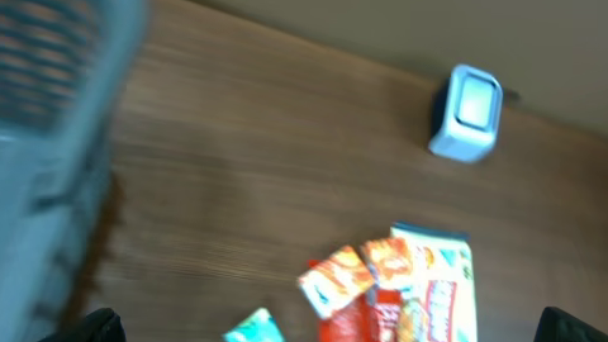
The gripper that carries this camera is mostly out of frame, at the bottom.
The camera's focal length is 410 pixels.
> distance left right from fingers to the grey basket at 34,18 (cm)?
left: 21 cm
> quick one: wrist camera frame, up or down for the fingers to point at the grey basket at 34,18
up
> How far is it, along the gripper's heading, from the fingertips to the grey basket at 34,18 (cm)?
23 cm
